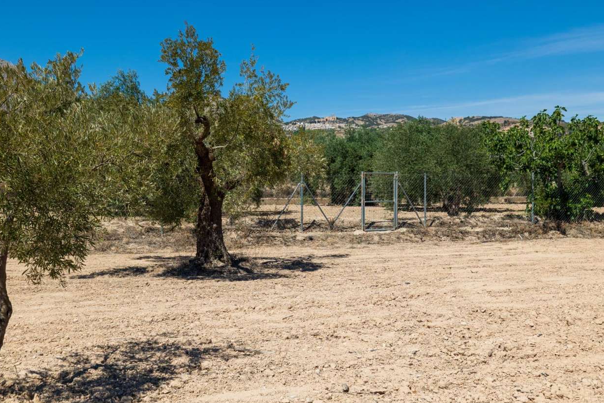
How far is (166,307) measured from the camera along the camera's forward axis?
937cm

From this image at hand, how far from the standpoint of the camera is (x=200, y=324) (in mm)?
8255

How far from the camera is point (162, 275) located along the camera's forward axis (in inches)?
494

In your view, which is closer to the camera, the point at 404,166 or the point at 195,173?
the point at 195,173

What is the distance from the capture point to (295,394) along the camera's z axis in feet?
18.5

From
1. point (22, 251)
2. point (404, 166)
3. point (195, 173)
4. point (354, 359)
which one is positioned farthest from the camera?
point (404, 166)

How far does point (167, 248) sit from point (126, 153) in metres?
11.9

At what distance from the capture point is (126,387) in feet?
18.9

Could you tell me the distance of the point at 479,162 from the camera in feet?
82.9

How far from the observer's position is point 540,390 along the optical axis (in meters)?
5.75

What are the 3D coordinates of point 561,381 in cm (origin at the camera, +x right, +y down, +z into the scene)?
(273, 189, 599)

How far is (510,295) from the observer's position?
10210 millimetres

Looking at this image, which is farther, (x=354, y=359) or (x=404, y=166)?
(x=404, y=166)

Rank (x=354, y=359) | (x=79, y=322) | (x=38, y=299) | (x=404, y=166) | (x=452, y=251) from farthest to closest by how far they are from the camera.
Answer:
(x=404, y=166)
(x=452, y=251)
(x=38, y=299)
(x=79, y=322)
(x=354, y=359)

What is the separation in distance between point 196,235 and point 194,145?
2258 millimetres

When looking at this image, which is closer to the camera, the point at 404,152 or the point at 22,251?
the point at 22,251

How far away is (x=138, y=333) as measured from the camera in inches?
304

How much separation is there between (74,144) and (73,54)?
4.99ft

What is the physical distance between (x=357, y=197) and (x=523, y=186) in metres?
10.3

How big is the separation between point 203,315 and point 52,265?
4.19 metres

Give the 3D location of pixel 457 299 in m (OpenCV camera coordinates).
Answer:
(2.71, 1.71, 9.86)

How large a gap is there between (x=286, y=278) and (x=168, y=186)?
3.29m

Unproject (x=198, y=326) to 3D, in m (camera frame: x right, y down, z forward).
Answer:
(-1.51, 1.82, 8.15)
